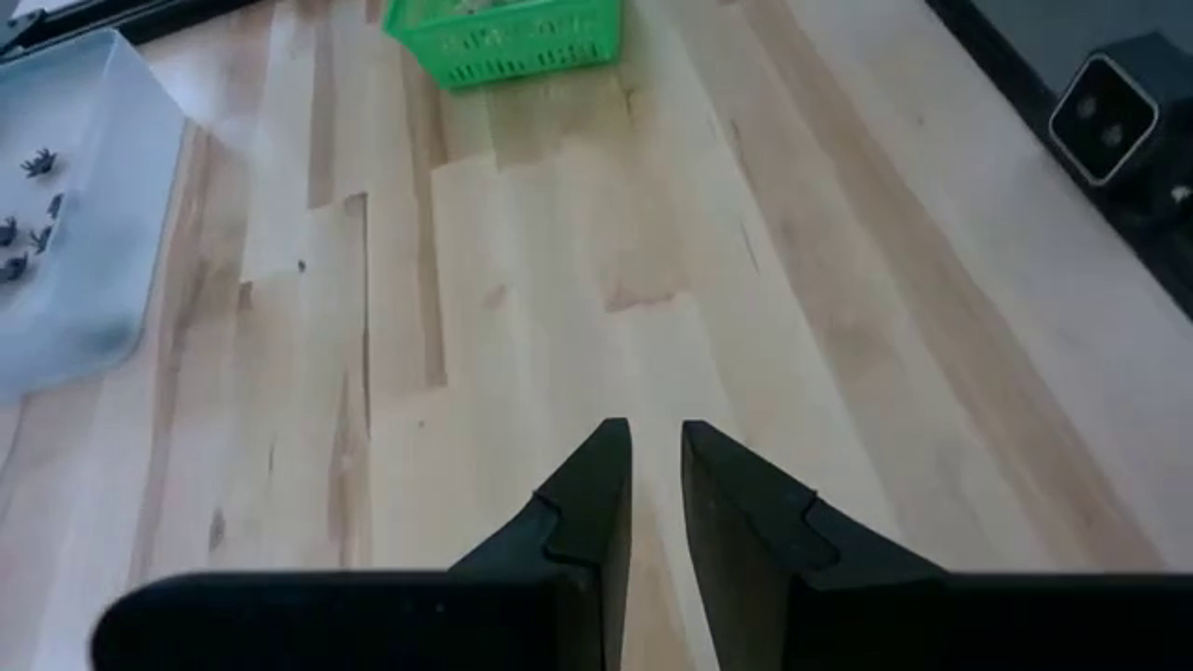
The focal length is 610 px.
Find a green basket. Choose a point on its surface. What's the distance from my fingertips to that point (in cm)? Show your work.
Where the fingertips would meet: at (657, 446), depth ≈ 11.0 cm
Green basket: at (528, 36), depth ≈ 37.0 cm
Forward = object depth - fingertip depth = 37.0 - 11.0 = 26.0 cm
Right of the fingertips ≈ -5.5 cm
Down from the fingertips ≈ -20.7 cm
Total distance = √(forward² + right² + down²) = √(26.0² + (-5.5)² + (-20.7)²) = 33.7 cm
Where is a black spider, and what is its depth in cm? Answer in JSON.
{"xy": [40, 166], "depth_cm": 47.2}
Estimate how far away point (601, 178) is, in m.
0.349
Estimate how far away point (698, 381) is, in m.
0.279
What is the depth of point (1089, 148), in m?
0.265
